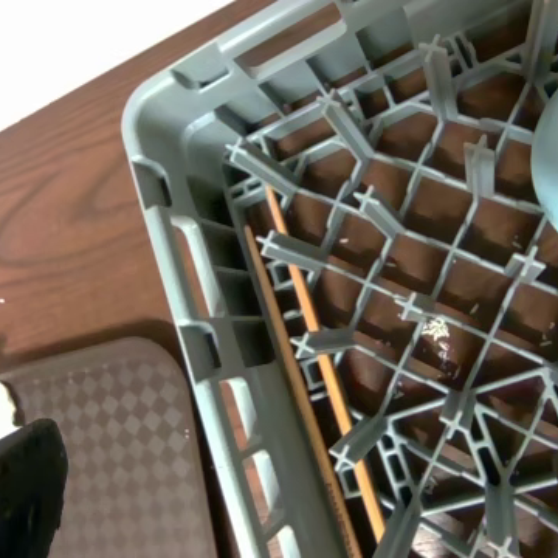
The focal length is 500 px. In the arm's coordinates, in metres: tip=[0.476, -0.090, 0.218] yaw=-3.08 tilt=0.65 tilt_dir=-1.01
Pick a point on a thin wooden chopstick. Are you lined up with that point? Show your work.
Thin wooden chopstick: at (372, 504)
Where the gripper would land, going straight down: (428, 381)
Error right in the image ≈ -0.032 m
Error up in the image ≈ -0.070 m
Image right, in the arm's axes = (cos(yaw), sin(yaw)) = (cos(-3.08), sin(-3.08)) = (-0.998, -0.062)
Image up, in the arm's axes = (-sin(yaw), cos(yaw)) = (0.062, -0.998)
Move = error right × image right + error up × image up = -0.032 × (-0.998, -0.062) + (-0.070) × (0.062, -0.998) = (0.028, 0.072) m
Target = tip + move = (0.476, -0.090) + (0.028, 0.072) = (0.504, -0.018) m
Distance to move = √(0.028² + 0.072²) = 0.077 m
Lined up (within 0.02 m)? 0.077 ≥ 0.02, so no
